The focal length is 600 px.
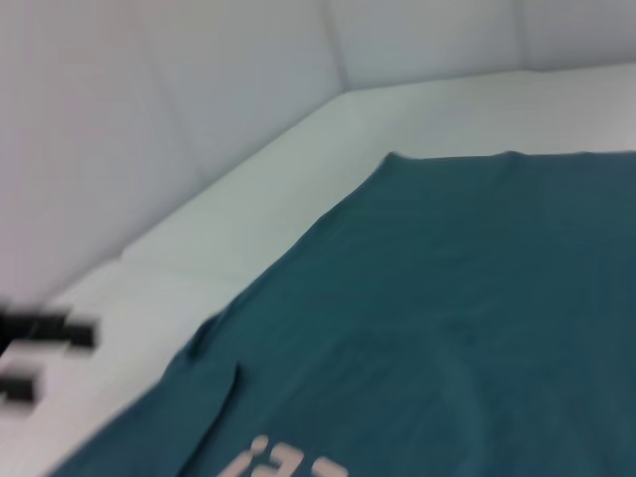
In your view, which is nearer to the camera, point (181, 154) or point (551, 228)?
point (551, 228)

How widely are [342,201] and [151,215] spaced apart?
0.368 meters

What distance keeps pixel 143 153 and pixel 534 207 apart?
62.6cm

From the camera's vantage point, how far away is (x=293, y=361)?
1.771ft

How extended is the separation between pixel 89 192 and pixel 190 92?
241 mm

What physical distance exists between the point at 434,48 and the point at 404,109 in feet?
0.436

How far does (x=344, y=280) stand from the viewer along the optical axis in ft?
2.042

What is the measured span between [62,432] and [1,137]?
436 millimetres

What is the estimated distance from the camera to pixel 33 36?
82.4cm

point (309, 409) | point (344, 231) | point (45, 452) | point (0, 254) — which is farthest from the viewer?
point (0, 254)

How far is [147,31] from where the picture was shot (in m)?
0.945

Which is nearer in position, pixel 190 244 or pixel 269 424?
pixel 269 424

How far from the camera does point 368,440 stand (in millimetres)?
431

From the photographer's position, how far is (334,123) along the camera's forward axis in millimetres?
1108

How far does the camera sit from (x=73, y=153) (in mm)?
887

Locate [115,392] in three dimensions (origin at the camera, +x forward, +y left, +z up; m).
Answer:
(0.608, 0.209, -0.152)

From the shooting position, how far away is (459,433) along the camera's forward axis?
404mm

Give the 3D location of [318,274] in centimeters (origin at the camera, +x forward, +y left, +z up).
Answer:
(65.2, 0.6, -3.7)

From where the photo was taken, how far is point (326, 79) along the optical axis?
124.4 centimetres

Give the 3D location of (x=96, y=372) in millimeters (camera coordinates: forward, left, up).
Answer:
(656, 246, -142)

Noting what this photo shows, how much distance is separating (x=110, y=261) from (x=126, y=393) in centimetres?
36.2

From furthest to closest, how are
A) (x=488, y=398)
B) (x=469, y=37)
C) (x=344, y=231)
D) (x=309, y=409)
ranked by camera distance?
(x=469, y=37) → (x=344, y=231) → (x=309, y=409) → (x=488, y=398)
